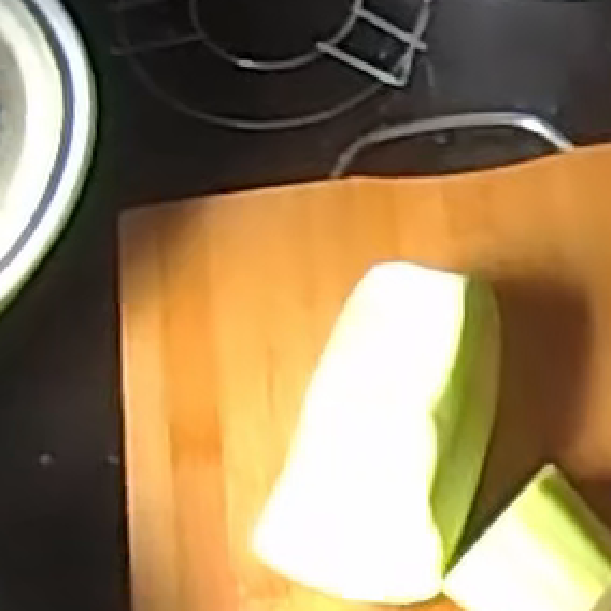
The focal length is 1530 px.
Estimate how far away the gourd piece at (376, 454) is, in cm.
54.4
